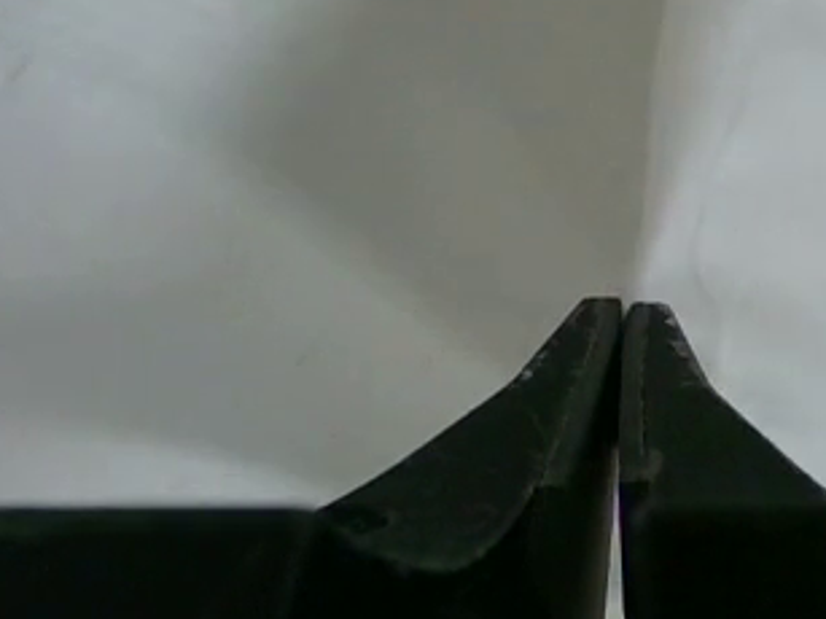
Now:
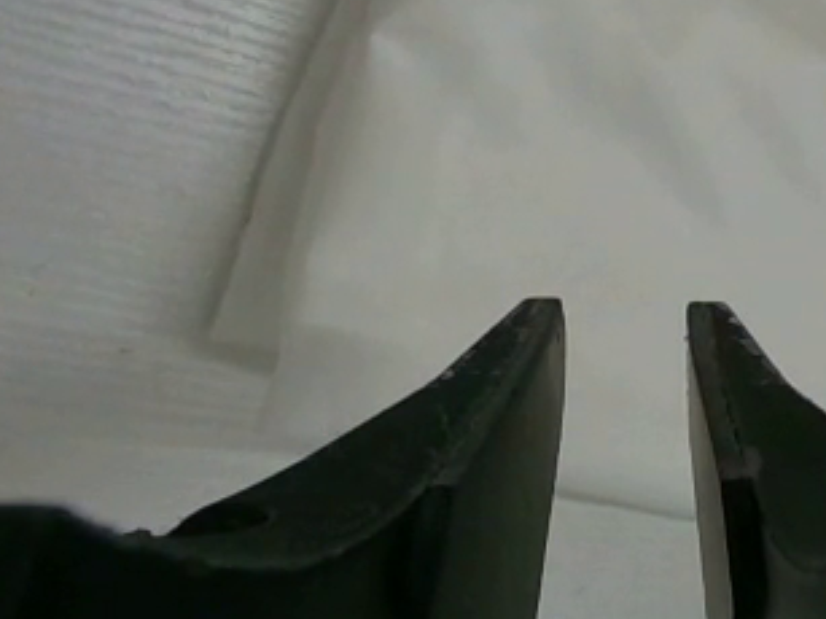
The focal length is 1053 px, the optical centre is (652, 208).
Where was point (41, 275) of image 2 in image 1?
[112, 403]
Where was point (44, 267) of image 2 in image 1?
[116, 396]
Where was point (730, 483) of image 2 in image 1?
on the gripper
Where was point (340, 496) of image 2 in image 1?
on the gripper
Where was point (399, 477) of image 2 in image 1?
on the gripper
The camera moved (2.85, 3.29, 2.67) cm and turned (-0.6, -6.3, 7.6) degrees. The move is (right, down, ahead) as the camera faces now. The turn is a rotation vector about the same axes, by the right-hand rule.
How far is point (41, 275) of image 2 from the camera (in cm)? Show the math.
Match in image 1: (112, 403)
Lens distortion: small
Corrected for the turn = (112, 403) rotated by (0.6, 6.3, -7.6) degrees = (279, 442)
Shift in x = 279 - 41 = 238 px
Pixels from centre = 279 - 652 = -373 px
Depth = (focal length * move right - pixels from centre * move ahead) / shift = (1053 * 2.85 - (-373) * 2.67) / 238 = (3001.05 - (-995.91)) / 238 = 3996.96 / 238 = 16.8 cm
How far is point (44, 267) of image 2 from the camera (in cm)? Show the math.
Match in image 1: (116, 396)
Lens distortion: small
Corrected for the turn = (116, 396) rotated by (0.6, 6.3, -7.6) degrees = (282, 435)
Shift in x = 282 - 44 = 238 px
Pixels from centre = 282 - 652 = -370 px
Depth = (focal length * move right - pixels from centre * move ahead) / shift = (1053 * 2.85 - (-370) * 2.67) / 238 = (3001.05 - (-987.9)) / 238 = 3988.95 / 238 = 16.8 cm
